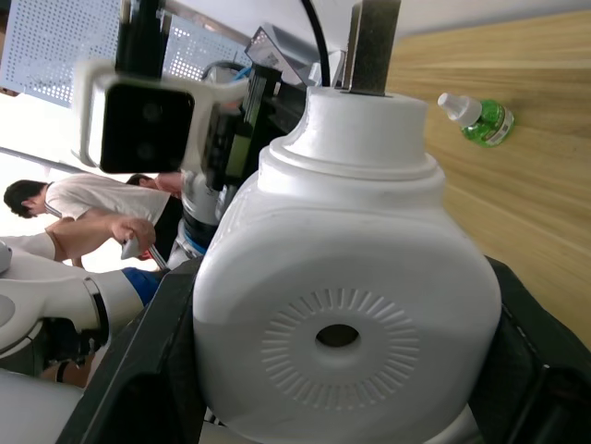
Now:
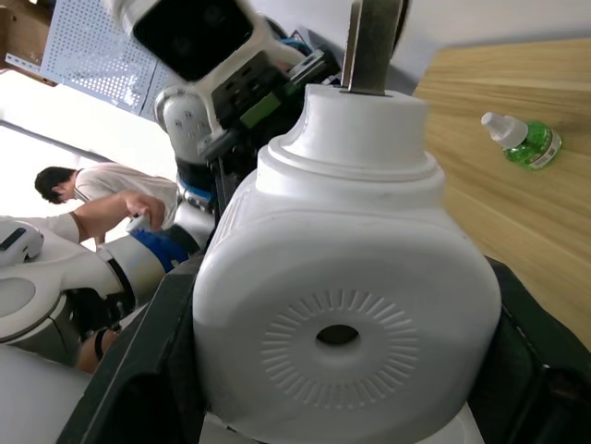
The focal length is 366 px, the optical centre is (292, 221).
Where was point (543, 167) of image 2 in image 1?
[499, 143]
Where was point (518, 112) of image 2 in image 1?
[473, 92]
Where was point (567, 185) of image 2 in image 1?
[521, 158]
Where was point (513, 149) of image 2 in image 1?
[470, 127]
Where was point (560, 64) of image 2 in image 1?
[509, 44]
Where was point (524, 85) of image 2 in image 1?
[479, 67]
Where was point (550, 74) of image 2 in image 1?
[501, 54]
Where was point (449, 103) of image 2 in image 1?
[411, 89]
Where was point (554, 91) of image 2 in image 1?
[505, 70]
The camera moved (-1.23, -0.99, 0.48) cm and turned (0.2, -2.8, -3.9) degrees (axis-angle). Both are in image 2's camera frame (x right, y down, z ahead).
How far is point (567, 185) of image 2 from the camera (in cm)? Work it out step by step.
Same point in image 1: (521, 158)
Lens distortion: too large to triangulate
Depth by eye ≈ 32.2 cm
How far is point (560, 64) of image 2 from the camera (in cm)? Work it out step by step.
Same point in image 1: (509, 44)
Lens distortion: too large to triangulate
Depth by eye ≈ 37.4 cm
